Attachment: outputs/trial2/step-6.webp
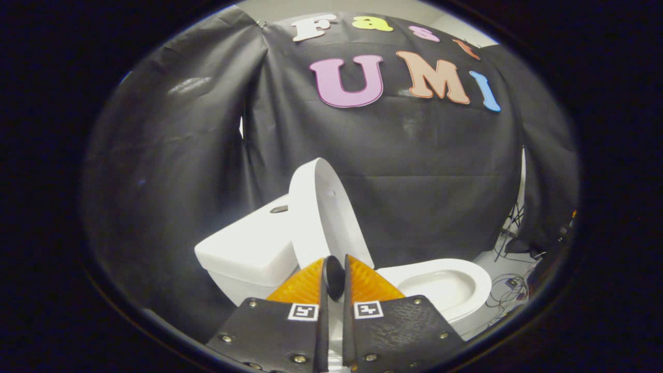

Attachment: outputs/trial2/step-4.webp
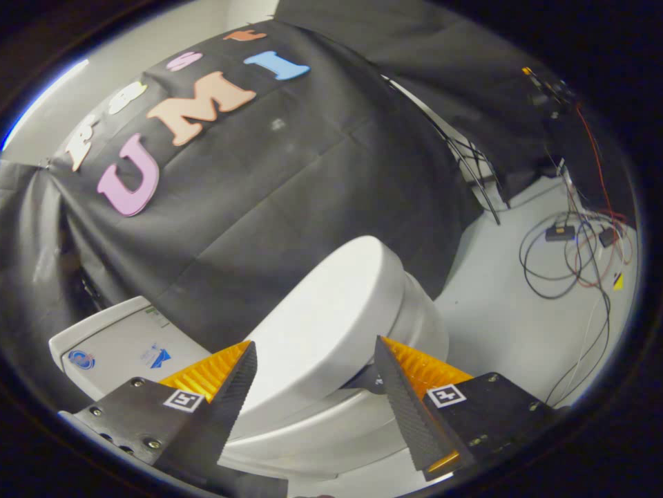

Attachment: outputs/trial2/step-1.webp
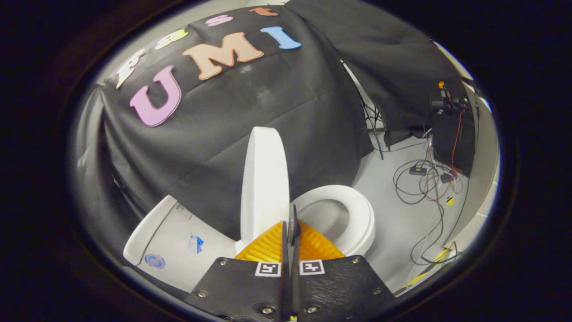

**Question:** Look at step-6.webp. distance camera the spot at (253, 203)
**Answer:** Approx. 681 mm.

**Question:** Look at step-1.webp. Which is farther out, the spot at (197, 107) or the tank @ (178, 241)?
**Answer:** The spot at (197, 107).

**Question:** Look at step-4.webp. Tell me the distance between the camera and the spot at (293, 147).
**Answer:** Approx. 653 mm.

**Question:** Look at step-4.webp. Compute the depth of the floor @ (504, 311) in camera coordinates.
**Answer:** Approx. 448 mm.

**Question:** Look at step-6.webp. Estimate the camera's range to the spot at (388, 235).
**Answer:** Approx. 721 mm.

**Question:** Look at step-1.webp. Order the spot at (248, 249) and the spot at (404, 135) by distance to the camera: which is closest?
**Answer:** The spot at (248, 249).

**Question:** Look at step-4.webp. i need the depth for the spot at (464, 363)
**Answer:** Approx. 414 mm.

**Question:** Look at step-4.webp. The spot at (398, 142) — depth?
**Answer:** Approx. 694 mm.

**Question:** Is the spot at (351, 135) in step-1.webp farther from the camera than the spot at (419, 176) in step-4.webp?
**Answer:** Yes.

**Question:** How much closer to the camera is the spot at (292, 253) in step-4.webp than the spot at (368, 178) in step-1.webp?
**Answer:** 212 mm.

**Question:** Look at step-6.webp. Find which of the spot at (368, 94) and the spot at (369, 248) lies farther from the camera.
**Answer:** The spot at (369, 248).

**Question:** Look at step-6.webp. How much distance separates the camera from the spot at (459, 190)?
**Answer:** Approx. 617 mm.

